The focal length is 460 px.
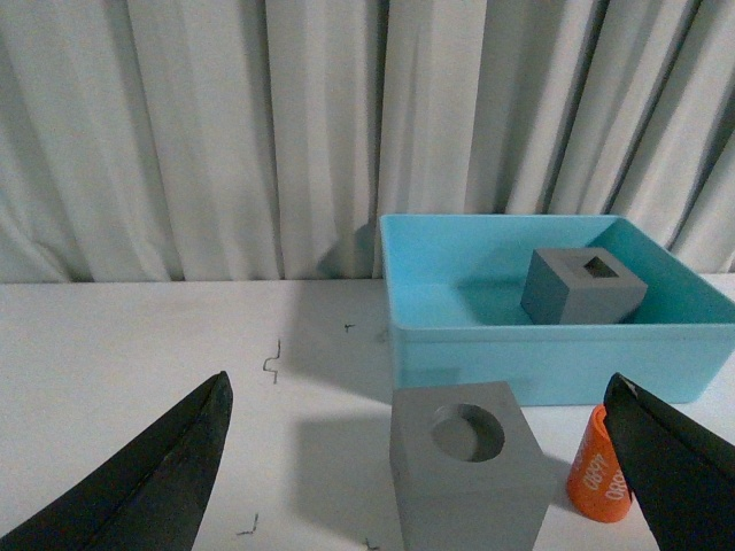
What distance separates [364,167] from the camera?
21.35 inches

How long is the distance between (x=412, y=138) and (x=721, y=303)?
34.2 cm

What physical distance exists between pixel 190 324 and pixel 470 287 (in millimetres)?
360

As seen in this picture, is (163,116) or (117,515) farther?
(163,116)

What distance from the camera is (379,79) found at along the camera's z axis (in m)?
0.50

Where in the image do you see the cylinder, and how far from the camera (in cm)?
[597, 473], 32.0 cm

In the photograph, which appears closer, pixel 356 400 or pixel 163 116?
pixel 356 400

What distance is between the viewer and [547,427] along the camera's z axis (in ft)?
1.37

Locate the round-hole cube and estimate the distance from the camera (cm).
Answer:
(470, 465), 28.7 cm

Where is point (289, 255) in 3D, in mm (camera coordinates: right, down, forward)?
(-102, -36, 609)

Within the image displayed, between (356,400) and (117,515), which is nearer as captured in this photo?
(117,515)

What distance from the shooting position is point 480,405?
12.97 inches

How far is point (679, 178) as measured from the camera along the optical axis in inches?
22.31

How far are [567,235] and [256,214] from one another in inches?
15.59

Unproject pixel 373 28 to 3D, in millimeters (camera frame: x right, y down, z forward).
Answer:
(7, -262, 469)

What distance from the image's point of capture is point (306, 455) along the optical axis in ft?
1.29

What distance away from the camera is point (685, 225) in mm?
612

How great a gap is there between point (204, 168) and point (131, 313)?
0.663 feet

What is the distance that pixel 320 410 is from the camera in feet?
1.43
